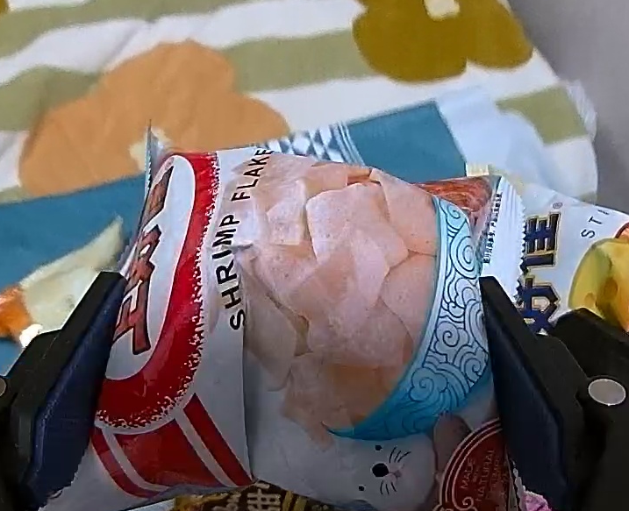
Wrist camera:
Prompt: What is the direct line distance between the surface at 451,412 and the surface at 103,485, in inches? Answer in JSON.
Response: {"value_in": 2.6}

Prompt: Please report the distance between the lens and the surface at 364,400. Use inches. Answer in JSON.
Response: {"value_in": 3.6}

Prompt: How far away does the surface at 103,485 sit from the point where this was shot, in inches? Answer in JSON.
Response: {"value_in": 3.6}

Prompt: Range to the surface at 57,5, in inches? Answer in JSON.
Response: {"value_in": 22.6}

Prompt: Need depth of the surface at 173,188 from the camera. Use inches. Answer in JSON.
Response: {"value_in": 4.1}

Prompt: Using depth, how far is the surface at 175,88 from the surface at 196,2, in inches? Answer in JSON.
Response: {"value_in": 5.6}

